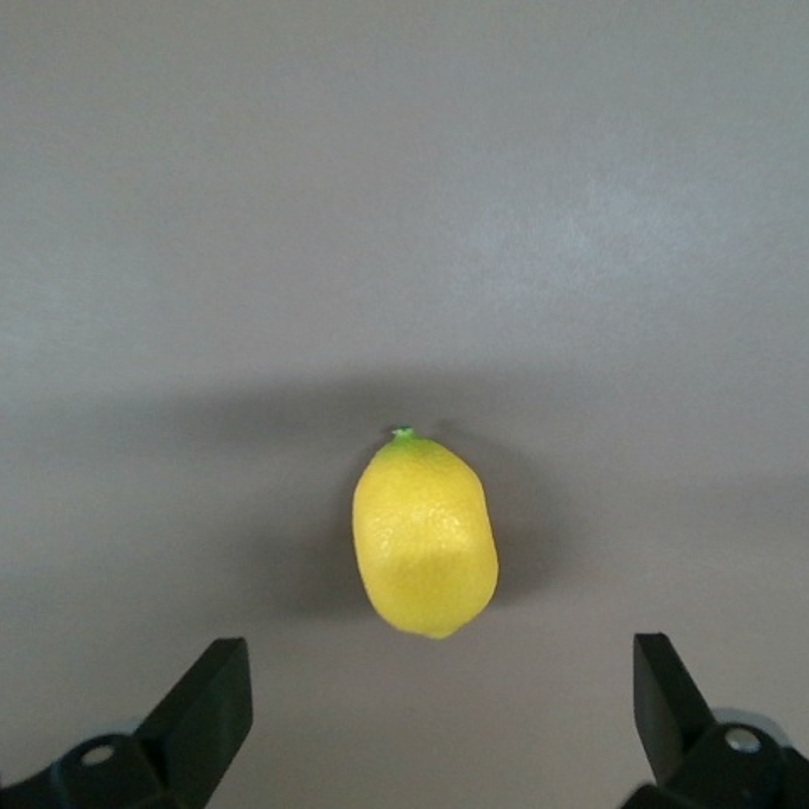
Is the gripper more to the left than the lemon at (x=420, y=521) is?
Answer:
No.
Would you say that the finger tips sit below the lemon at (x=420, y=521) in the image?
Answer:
Yes.
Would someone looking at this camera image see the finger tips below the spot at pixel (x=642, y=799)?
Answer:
No.
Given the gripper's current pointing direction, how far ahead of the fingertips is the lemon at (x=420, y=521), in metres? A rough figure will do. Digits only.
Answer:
0.10
